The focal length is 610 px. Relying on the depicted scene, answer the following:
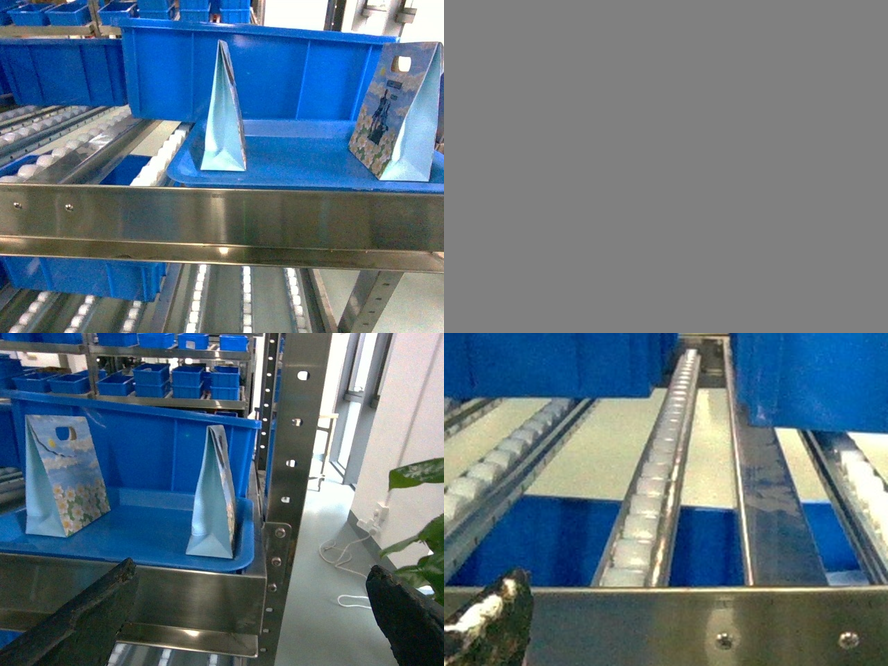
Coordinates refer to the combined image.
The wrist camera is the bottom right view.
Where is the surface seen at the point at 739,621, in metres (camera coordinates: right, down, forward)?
(0.034, 0.056, 0.280)

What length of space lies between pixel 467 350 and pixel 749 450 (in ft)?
1.426

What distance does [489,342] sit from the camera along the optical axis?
737 mm

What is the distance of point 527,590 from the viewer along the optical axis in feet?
0.335

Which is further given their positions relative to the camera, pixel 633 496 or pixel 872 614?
pixel 633 496

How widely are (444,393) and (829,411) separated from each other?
49.0 centimetres

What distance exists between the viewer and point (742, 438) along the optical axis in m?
0.496

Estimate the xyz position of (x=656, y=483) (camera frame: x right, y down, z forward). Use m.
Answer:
(-0.006, -0.014, 0.485)

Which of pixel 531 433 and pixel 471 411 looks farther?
pixel 471 411

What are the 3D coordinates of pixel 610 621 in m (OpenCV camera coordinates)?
(-0.024, 0.055, 0.283)

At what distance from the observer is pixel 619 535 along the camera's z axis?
411 mm

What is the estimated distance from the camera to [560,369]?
2.460 feet

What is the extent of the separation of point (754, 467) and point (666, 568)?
0.342 feet

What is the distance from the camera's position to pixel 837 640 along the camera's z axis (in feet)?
0.912

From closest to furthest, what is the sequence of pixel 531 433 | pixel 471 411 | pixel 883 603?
pixel 883 603 → pixel 531 433 → pixel 471 411

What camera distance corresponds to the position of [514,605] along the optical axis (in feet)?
0.315

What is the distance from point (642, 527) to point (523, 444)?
238 millimetres

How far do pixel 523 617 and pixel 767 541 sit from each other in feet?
0.792

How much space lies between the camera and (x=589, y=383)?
29.77 inches

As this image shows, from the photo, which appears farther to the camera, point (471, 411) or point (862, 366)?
point (471, 411)

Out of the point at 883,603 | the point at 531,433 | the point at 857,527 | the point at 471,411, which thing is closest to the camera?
the point at 883,603

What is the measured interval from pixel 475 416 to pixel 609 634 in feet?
1.977

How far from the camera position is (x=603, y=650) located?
28.8cm
